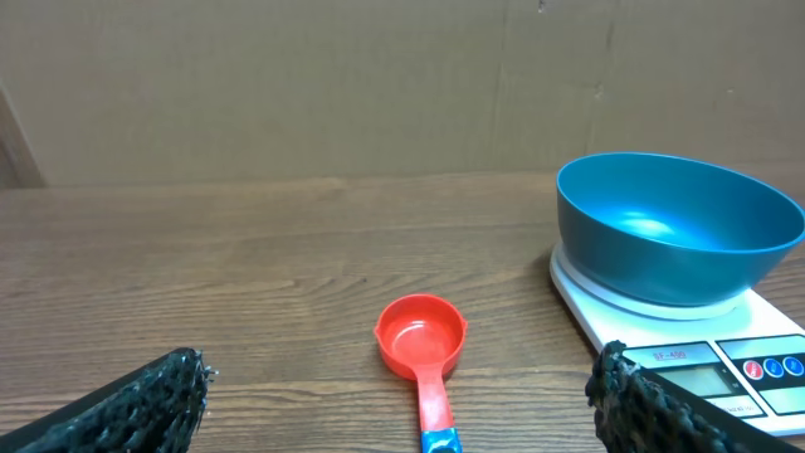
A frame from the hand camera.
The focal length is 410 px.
Query: What is the Euclidean distance from the gripper fingertips to the scale near 705,359? Answer in inches. Tell me briefly.
Result: Looks like 11 inches.
Query: From the wrist camera view, how far is the scoop near 421,339 from the fingertips? Answer in inches. Tell me briefly.
Result: About 9 inches from the scoop near 421,339.
Query: How far ahead of your fingertips is the bowl near 681,233, counting only the way the gripper faces? Answer in inches. Tell me briefly.
Result: Around 10 inches forward.
Query: Lateral offset, tool tip to the bowl near 681,233? Answer in inches. Tell me briefly.
Result: My estimate is 10 inches right.
